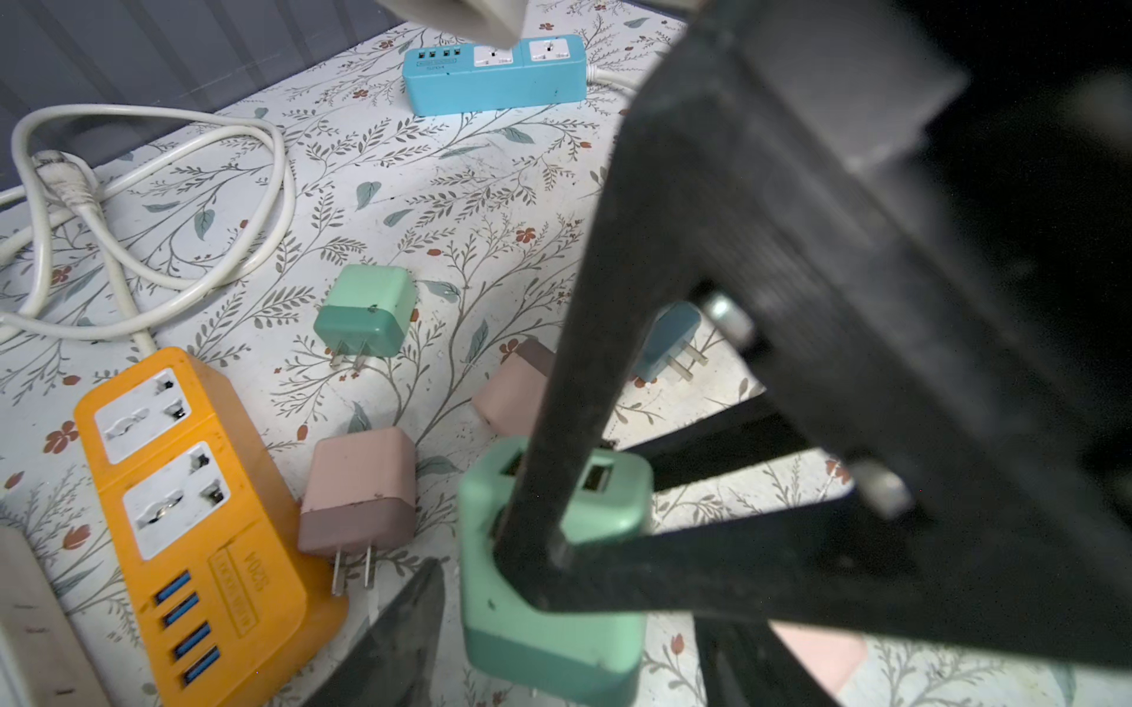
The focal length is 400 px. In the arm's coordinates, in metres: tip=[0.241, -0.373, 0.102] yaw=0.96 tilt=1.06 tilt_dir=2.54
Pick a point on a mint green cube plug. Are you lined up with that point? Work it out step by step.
Mint green cube plug: pixel (371, 300)
Going straight down, the gripper lands at: (565, 577)
Offset right in the picture ≈ -0.108 m
Offset up in the picture ≈ 0.134 m
Picture right, in the arm's axes = (cos(yaw), sin(yaw)) = (cos(0.96), sin(0.96)) = (0.574, 0.819)
Picture up, in the arm's axes = (-sin(yaw), cos(yaw)) = (-0.819, 0.574)
Move = offset right * picture right + offset up * picture up = -0.108 * (0.574, 0.819) + 0.134 * (-0.819, 0.574) = (-0.172, -0.012) m
Target = tip + move = (0.241, -0.373) + (-0.172, -0.012) = (0.069, -0.385) m
Distance to move = sqrt((-0.172)^2 + (-0.012)^2) = 0.172 m
Lined up (within 0.02 m)? 0.172 >= 0.02, so no
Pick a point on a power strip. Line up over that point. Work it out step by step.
Power strip: pixel (237, 610)
Going straight down, the gripper lands at: (565, 577)
Offset right in the picture ≈ -0.122 m
Offset up in the picture ≈ -0.004 m
Picture right, in the arm's axes = (cos(yaw), sin(yaw)) = (cos(0.96), sin(0.96)) = (0.574, 0.819)
Picture up, in the arm's axes = (-sin(yaw), cos(yaw)) = (-0.819, 0.574)
Move = offset right * picture right + offset up * picture up = -0.122 * (0.574, 0.819) + (-0.004) * (-0.819, 0.574) = (-0.067, -0.102) m
Target = tip + move = (0.241, -0.373) + (-0.067, -0.102) = (0.174, -0.475) m
Distance to move = sqrt((-0.067)^2 + (-0.102)^2) = 0.122 m
Lined up to begin with (within 0.02 m)? 0.122 >= 0.02, so no
